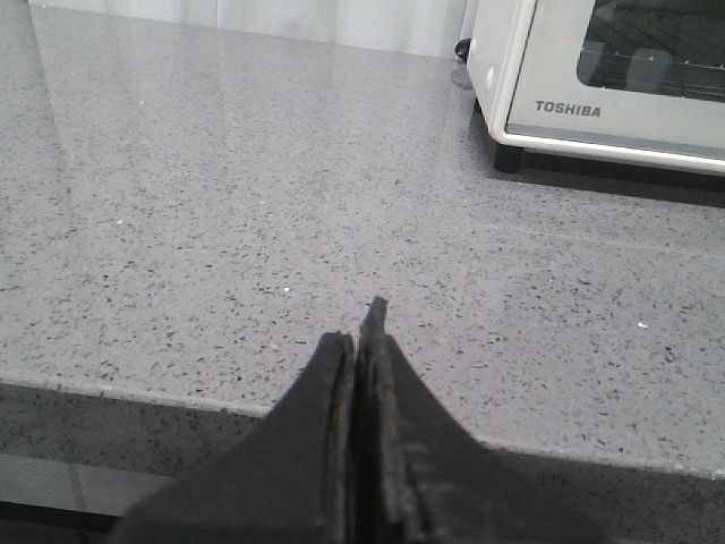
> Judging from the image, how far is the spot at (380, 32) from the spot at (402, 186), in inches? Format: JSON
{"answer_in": 17.1}
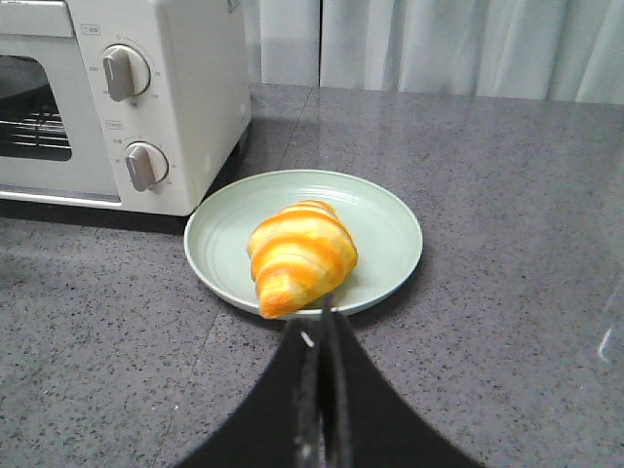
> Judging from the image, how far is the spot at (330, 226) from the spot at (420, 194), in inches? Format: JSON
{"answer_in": 7.3}
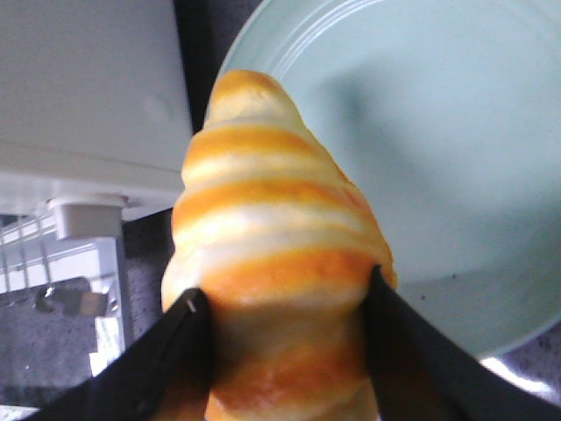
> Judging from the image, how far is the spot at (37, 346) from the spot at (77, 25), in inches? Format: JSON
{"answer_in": 11.5}
